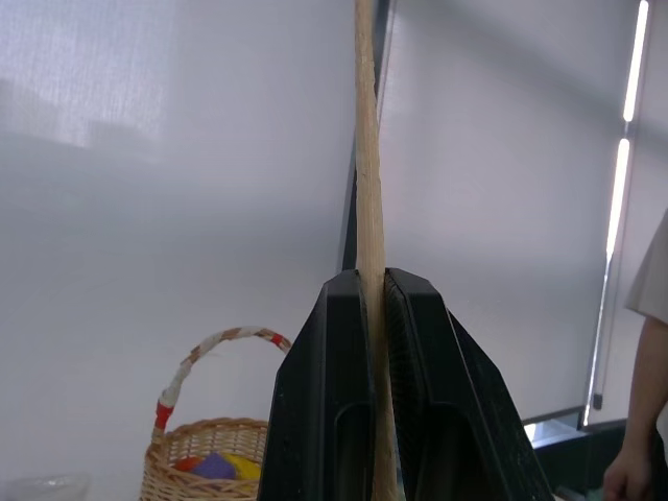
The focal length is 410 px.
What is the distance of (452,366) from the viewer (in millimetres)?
64

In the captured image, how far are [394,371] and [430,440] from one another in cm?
1.6

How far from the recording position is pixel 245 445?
577 mm

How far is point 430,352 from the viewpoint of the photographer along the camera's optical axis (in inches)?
2.59

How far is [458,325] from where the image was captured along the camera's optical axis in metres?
0.073

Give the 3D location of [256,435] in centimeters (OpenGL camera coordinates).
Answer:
(-10.8, -25.6, -58.1)

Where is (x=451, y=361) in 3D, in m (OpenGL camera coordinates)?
(0.018, -0.017, -0.065)

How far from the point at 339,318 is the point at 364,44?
3.21 inches

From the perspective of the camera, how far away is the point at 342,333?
6.8 centimetres

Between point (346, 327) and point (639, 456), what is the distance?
110.2cm

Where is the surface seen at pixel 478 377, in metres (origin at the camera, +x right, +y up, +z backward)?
(0.023, -0.019, -0.065)

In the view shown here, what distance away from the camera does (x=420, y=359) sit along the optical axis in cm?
6.5

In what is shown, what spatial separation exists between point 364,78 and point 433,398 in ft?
0.278

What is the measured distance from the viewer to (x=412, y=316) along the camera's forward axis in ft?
0.236

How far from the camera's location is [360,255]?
96 mm

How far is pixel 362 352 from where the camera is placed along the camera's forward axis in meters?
0.065
